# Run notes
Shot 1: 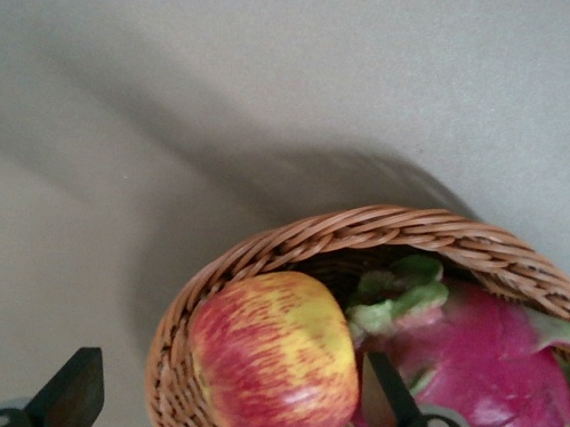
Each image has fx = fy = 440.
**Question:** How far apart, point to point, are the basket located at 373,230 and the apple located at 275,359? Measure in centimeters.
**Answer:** Roughly 7.2 centimetres in a straight line.

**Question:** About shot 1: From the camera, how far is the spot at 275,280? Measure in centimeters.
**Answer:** It's 18.5 centimetres away.

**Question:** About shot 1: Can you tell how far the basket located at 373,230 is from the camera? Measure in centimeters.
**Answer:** Roughly 19.8 centimetres from the viewpoint.

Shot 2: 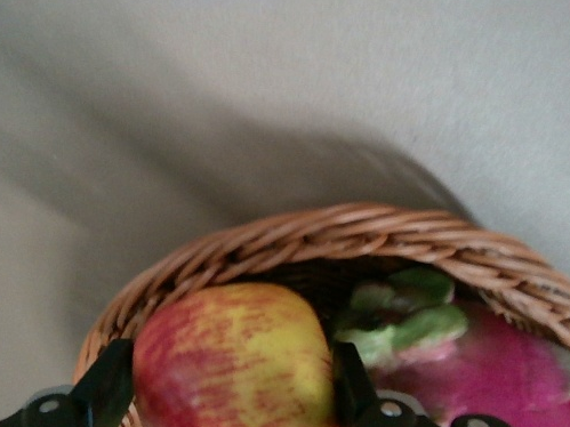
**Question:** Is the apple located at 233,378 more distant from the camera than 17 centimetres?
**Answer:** no

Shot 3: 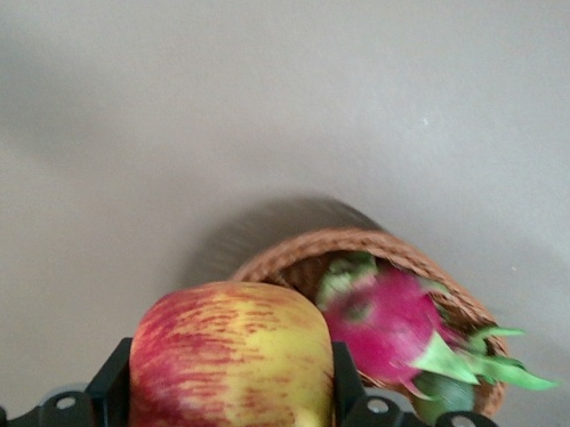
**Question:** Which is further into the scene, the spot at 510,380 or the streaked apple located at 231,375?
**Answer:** My answer is the spot at 510,380.

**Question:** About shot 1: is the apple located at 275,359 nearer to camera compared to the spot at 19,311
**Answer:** yes

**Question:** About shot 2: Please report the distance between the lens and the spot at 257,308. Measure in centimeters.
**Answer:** 14.3 centimetres.

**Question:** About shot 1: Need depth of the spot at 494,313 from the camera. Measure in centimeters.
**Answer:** About 20.6 centimetres.

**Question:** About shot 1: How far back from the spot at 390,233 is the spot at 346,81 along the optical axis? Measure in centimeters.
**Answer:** That's about 3.9 centimetres.

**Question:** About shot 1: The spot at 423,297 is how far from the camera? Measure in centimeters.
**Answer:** 19.9 centimetres, roughly.

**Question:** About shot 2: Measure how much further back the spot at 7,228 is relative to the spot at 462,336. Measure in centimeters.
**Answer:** My estimate is 5.9 centimetres.

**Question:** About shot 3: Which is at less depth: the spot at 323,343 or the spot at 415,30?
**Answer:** The spot at 323,343 is closer to the camera.

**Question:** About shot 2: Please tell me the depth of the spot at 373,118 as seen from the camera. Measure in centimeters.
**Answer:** 20.4 centimetres, roughly.

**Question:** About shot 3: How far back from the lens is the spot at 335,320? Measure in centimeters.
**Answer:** Close to 38.3 centimetres.

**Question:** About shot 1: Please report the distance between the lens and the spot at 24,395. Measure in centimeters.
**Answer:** It's about 32.7 centimetres away.

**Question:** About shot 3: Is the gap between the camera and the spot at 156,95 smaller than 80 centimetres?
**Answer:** yes

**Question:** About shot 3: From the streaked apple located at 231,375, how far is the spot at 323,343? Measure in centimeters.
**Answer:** About 3.3 centimetres.

